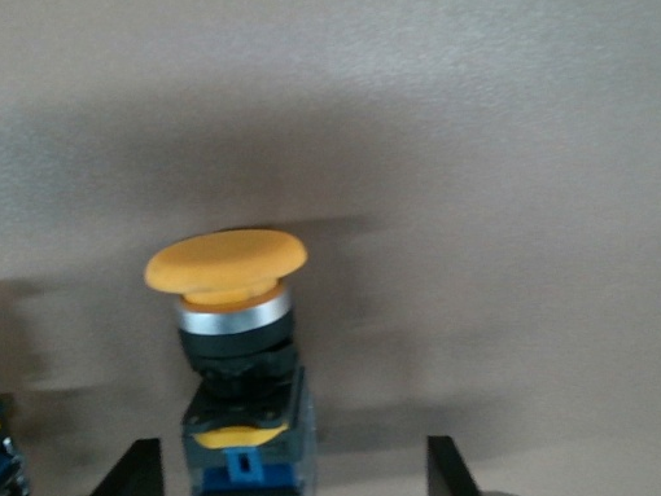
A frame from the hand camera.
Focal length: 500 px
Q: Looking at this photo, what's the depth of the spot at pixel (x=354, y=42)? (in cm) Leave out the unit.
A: 13.0
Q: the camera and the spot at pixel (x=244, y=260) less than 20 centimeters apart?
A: yes
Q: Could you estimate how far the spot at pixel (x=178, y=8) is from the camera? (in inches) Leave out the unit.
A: 5.0
